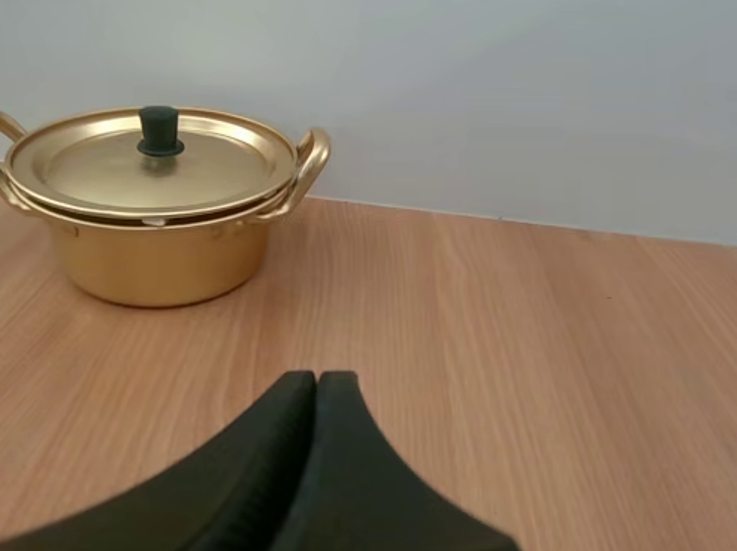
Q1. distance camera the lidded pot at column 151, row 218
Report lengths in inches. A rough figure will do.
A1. Looks like 12 inches.

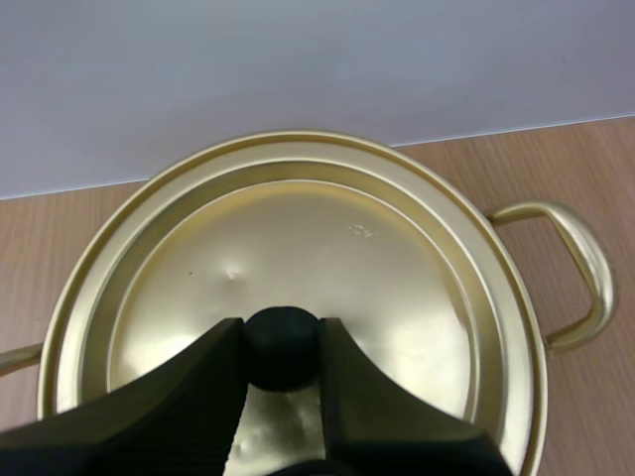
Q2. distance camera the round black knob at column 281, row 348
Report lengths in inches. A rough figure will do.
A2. Looks like 5 inches.

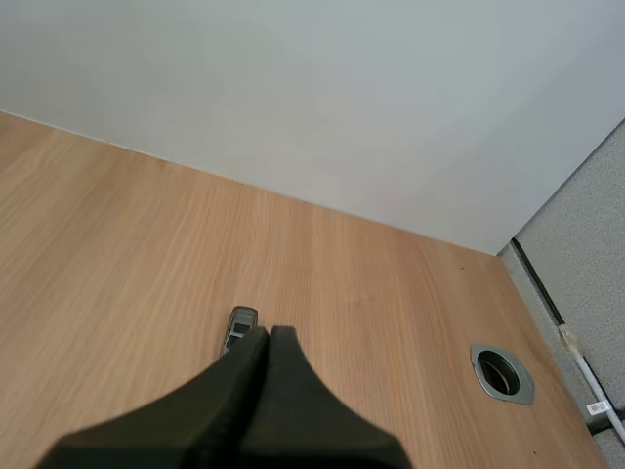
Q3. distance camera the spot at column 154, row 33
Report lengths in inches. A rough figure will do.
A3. Looks like 16 inches.

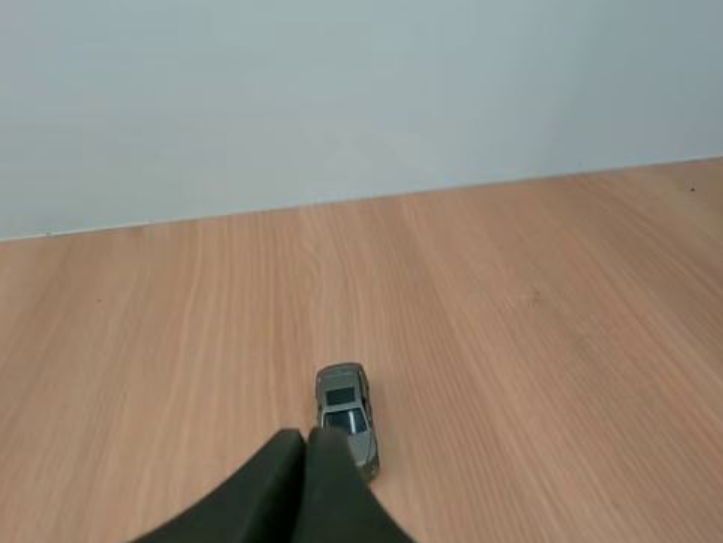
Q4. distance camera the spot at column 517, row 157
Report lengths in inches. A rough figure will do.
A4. Looks like 20 inches.

